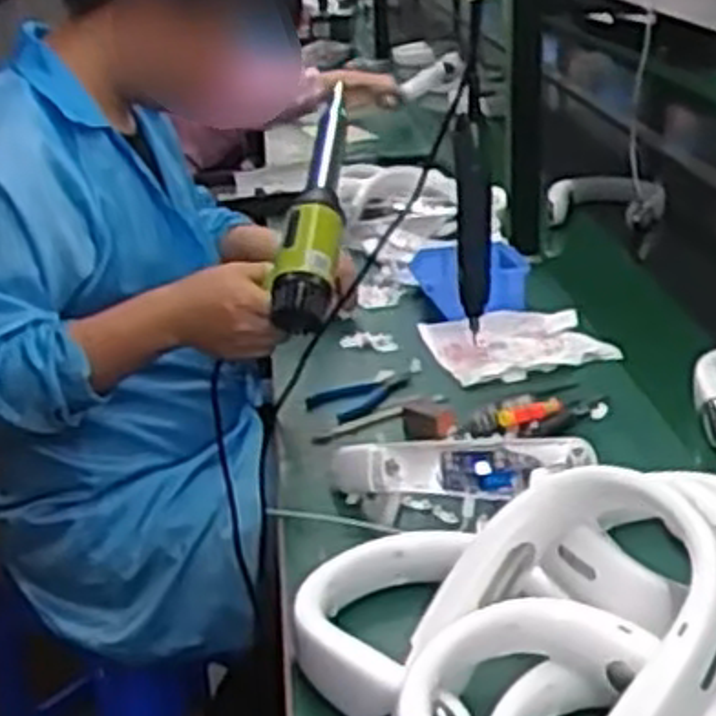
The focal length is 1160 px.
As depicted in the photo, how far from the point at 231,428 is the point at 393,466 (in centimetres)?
41.4

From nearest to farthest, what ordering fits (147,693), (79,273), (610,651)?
(610,651), (79,273), (147,693)

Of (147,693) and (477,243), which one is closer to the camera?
(477,243)

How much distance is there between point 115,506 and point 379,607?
445 millimetres

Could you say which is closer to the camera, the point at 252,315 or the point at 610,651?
the point at 610,651

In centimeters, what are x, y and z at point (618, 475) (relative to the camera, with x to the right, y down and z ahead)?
(17.4, 7.9, 77.2)

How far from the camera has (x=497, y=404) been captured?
121.6 centimetres

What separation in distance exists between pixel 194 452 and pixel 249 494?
0.077 meters

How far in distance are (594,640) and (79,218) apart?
626 millimetres

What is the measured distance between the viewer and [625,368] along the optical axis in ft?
4.309

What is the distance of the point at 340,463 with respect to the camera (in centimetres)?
103.8

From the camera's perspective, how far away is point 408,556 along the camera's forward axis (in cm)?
90.3

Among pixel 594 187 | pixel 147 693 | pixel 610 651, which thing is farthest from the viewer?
pixel 594 187

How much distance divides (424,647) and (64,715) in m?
1.023

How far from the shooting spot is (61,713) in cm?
159.1

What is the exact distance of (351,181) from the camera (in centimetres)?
169.4

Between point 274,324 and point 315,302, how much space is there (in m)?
0.048

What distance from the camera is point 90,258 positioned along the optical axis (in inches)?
44.19

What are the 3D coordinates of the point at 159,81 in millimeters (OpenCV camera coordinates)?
(-196, -274, 1156)

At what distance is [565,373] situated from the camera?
130.3 cm

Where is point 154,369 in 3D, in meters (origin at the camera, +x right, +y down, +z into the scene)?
(-0.213, 0.012, 1.232)

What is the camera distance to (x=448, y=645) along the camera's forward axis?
0.713 m
